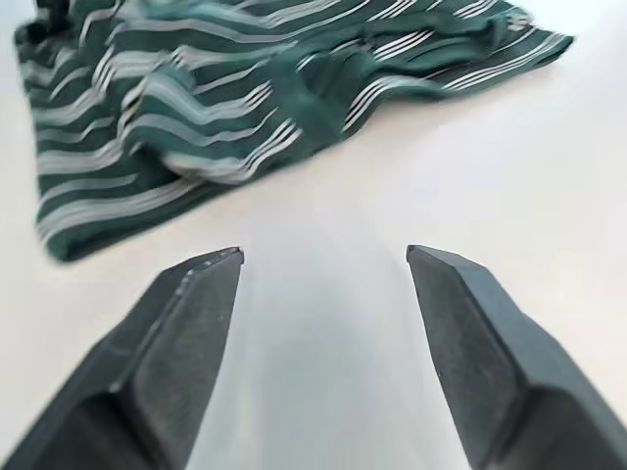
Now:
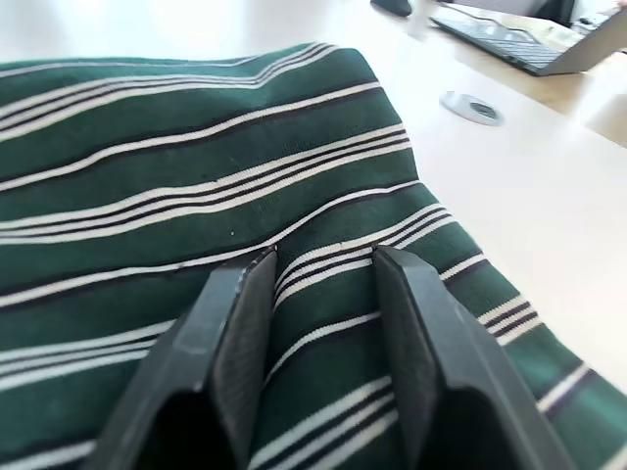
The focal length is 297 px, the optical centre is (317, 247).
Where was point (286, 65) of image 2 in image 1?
out of view
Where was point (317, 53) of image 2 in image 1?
out of view
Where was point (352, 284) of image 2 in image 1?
moved
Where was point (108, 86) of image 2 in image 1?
out of view
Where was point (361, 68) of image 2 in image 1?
out of view
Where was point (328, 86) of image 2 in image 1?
out of view
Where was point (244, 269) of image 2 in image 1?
on the gripper
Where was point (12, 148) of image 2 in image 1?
out of view
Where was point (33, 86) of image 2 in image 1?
out of view
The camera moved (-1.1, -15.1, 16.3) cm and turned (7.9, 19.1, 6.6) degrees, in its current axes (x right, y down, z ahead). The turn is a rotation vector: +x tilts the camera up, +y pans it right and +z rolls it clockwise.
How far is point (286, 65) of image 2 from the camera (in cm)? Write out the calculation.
Match in image 1: out of view, so can't triangulate
Depth: about 12.6 cm
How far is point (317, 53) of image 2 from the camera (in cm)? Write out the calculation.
Match in image 1: out of view, so can't triangulate
Depth: about 12.5 cm
